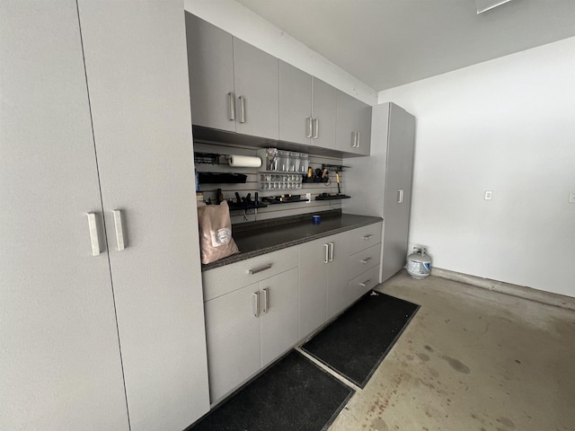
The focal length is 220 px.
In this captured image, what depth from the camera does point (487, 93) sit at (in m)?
2.49

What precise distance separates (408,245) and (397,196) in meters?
0.96

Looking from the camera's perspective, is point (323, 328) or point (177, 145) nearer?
point (177, 145)

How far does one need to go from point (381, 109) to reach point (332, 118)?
2.54 ft

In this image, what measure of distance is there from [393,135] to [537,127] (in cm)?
138

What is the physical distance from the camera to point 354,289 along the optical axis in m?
2.21

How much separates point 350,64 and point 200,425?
343 cm

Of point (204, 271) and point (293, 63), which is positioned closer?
point (204, 271)

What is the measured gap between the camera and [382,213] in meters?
2.54

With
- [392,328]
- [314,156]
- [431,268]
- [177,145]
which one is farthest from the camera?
[431,268]

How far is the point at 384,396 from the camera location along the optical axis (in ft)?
4.45

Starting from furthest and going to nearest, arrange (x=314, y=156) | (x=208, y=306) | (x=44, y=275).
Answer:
(x=314, y=156)
(x=208, y=306)
(x=44, y=275)

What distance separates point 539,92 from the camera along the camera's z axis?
2.22 m

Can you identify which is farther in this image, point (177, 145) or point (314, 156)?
point (314, 156)

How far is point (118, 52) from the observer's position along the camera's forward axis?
31.5 inches

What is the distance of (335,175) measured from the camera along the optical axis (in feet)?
9.22

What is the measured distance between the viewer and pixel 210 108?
128cm

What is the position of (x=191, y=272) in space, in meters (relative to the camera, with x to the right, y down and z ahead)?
(-0.46, 0.28, 1.05)

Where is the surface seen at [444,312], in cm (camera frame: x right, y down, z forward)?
(159, 99, 221)

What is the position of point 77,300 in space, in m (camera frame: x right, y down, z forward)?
(-0.76, 0.31, 0.79)

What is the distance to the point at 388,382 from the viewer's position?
1.46 m

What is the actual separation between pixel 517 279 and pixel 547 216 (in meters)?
0.76

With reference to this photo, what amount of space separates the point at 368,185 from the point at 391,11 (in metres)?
1.56
